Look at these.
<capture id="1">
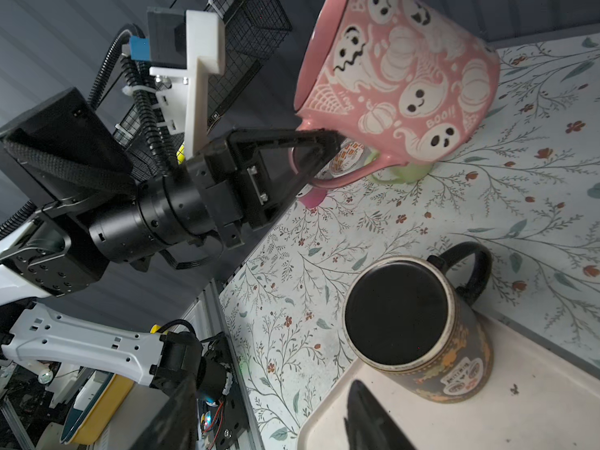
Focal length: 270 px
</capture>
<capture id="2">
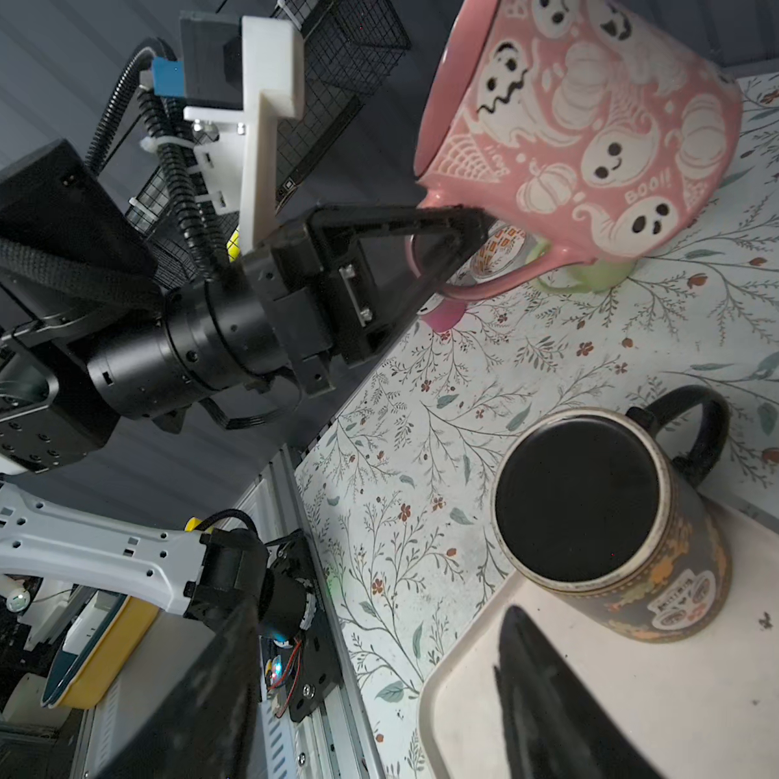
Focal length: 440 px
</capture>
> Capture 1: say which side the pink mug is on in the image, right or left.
right
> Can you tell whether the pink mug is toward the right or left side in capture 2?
right
